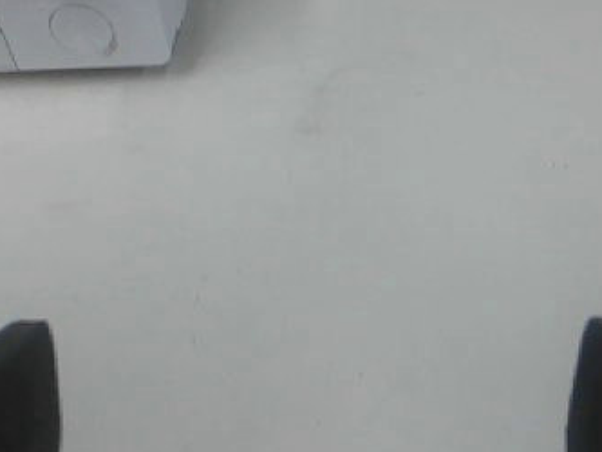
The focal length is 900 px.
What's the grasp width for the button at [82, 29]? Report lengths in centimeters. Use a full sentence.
The breadth of the button at [82, 29] is about 3.5 cm.
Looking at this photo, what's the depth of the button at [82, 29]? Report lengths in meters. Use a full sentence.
The distance from the camera to the button at [82, 29] is 0.513 m.
